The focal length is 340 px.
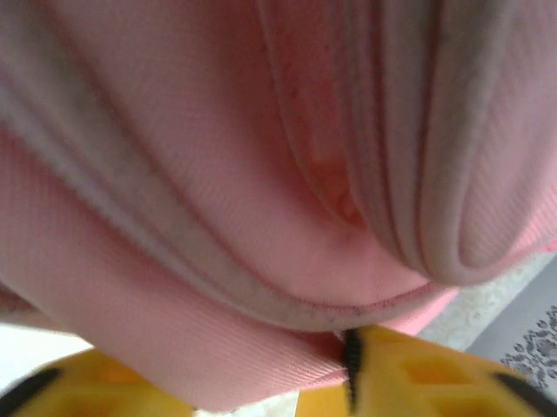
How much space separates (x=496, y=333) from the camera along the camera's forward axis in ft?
2.085

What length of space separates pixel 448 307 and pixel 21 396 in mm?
460

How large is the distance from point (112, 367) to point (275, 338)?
0.034 meters

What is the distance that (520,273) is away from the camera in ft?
1.726

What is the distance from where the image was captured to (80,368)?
0.064 metres

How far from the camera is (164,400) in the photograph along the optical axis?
0.061m

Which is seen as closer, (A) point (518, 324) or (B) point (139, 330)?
(B) point (139, 330)

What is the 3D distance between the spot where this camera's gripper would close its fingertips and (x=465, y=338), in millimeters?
581

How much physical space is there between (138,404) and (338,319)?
0.044 meters

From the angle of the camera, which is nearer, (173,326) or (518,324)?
(173,326)

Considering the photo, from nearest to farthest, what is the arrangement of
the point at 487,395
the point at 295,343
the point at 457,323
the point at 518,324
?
the point at 487,395 → the point at 295,343 → the point at 457,323 → the point at 518,324

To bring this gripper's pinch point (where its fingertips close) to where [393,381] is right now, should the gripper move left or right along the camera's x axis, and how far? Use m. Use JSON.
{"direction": "right", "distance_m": 0.021}

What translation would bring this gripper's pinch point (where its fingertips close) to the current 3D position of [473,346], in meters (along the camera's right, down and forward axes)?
(0.381, 0.223, 0.552)

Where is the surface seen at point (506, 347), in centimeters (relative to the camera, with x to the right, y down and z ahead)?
(42.7, 25.0, 61.9)

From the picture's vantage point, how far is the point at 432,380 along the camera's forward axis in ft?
0.233

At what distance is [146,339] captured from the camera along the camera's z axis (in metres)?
0.063

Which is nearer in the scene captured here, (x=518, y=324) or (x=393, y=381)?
(x=393, y=381)

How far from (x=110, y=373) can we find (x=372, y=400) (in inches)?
2.07

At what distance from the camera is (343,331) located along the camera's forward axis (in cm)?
8.6

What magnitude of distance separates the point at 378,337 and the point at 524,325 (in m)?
0.717

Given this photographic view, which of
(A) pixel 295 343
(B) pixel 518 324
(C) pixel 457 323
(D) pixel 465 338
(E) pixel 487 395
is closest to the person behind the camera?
(E) pixel 487 395

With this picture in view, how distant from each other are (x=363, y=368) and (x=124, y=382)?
49 mm

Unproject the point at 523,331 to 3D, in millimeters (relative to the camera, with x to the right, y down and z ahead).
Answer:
(457, 219, 616)

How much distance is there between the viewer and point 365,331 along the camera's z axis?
0.081m

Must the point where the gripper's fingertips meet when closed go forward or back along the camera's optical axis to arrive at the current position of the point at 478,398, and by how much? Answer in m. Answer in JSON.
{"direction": "back", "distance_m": 0.037}

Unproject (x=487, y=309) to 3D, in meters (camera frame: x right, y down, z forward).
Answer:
(0.339, 0.155, 0.534)

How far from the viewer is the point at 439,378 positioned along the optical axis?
0.229ft
